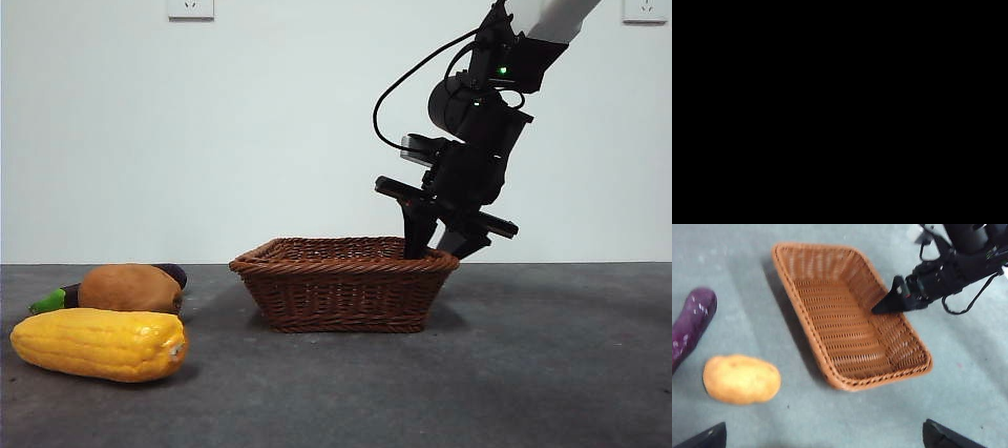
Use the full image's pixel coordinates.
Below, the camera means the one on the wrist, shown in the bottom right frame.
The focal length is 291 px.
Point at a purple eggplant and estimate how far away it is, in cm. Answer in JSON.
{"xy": [687, 332], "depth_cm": 37.0}
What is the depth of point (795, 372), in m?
0.439
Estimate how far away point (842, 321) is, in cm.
53.1
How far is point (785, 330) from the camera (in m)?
0.478
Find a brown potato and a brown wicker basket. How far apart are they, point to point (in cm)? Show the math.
Brown potato: at (742, 379), depth: about 34.1 cm
Brown wicker basket: at (882, 378), depth: about 40.8 cm
Offset across the image: about 17.6 cm
Depth offset = 40.8 - 34.1 = 6.7 cm
Total distance = sqrt(offset across the image^2 + depth offset^2) = sqrt(17.6^2 + 6.7^2) = 18.8 cm
